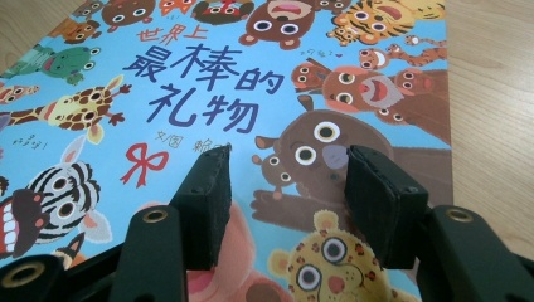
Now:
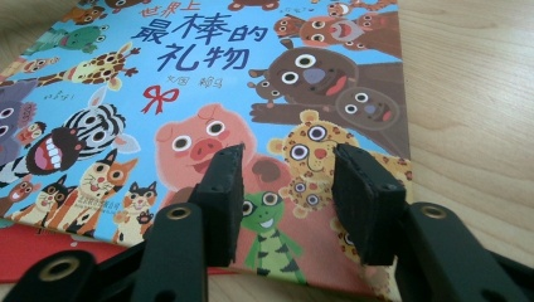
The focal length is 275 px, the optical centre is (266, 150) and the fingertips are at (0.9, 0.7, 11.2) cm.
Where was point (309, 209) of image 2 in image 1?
out of view
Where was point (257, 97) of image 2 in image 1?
[262, 180]
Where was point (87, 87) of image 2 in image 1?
[64, 134]
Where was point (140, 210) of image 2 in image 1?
out of view
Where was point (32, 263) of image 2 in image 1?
out of view
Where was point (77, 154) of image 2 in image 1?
[37, 233]
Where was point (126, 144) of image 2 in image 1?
[96, 227]
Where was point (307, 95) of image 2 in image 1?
[326, 185]
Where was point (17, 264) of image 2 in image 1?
out of view
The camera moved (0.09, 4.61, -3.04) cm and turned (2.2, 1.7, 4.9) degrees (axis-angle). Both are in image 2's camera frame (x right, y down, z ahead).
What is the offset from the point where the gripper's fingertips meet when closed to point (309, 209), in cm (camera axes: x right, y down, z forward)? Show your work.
In image 1: out of view, so can't triangulate
Estimated depth ~ 10.9 cm
Right of the camera = (x - centre x) * depth / focal length = (309 - 266) * 10.9 / 275 = 1.7 cm
Down from the camera = (y - centre y) * depth / focal length = (209 - 150) * 10.9 / 275 = 2.3 cm
From the fingertips = (right, down, depth) - fingertips = (1.7, 2.3, 10.9) - (0.9, 0.7, 11.2) = (0.8, 1.6, -0.3) cm
Between the fingers? maybe
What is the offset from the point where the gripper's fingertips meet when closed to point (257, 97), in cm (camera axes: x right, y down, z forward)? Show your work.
In image 1: (262, 180)
Lens distortion: small
With the camera's turn undone = (262, 180) rotated by (-2.2, -1.7, -4.9) degrees = (257, 191)
Parallax in y = 191 - 97 = 94 px
Pixels from centre = 191 - 150 = 41 px
Depth = (focal length * move down - pixels from centre * move ahead) / parallax = (275 * 4.61 - 41 * (-3.04)) / 94 = (1267.75 - (-124.64)) / 94 = 1392.39 / 94 = 14.8 cm
Right of the camera = (x - centre x) * depth / focal length = (257 - 266) * 14.8 / 275 = -0.5 cm
Down from the camera = (y - centre y) * depth / focal length = (97 - 150) * 14.8 / 275 = -2.9 cm
From the fingertips = (right, down, depth) - fingertips = (-0.5, -2.9, 14.8) - (0.9, 0.7, 11.2) = (-1.4, -3.6, 3.6) cm
Between the fingers? no
